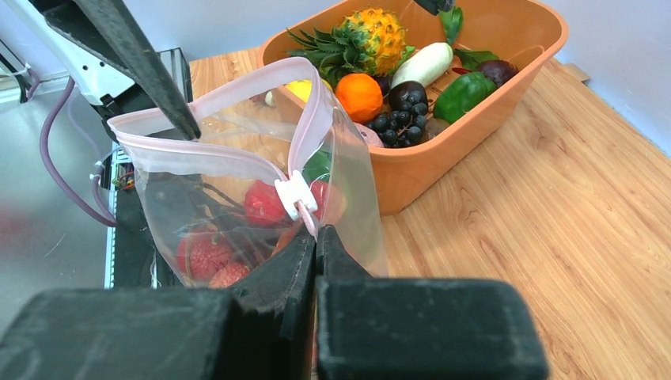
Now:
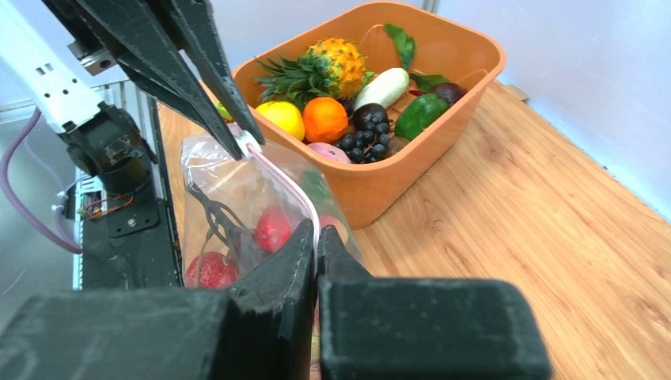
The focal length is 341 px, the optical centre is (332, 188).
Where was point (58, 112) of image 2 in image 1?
[95, 84]
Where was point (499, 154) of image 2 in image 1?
[550, 142]
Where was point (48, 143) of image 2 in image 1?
[88, 114]
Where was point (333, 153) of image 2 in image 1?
[364, 135]
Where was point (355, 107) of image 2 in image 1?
[392, 84]
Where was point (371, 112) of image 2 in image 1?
[409, 90]
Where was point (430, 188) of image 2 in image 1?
[468, 176]
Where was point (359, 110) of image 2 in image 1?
[396, 88]
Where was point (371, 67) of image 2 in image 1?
[412, 41]
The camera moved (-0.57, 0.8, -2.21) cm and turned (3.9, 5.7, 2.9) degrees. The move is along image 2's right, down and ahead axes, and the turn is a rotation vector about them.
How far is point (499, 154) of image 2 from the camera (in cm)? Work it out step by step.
In image 1: (550, 142)
Lens distortion: small
With the camera's turn undone = (550, 142) rotated by (-3.9, -5.7, -2.9) degrees = (502, 158)
Disparity in y = 158 - 154 = 4 px, too small to triangulate
Depth by eye ~ 61.1 cm
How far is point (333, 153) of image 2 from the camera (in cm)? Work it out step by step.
In image 1: (364, 135)
Lens distortion: small
With the camera's turn undone = (364, 135) rotated by (-3.9, -5.7, -2.9) degrees = (328, 158)
Disparity in x = 328 - 333 = -5 px, too small to triangulate
Depth by eye ~ 44.2 cm
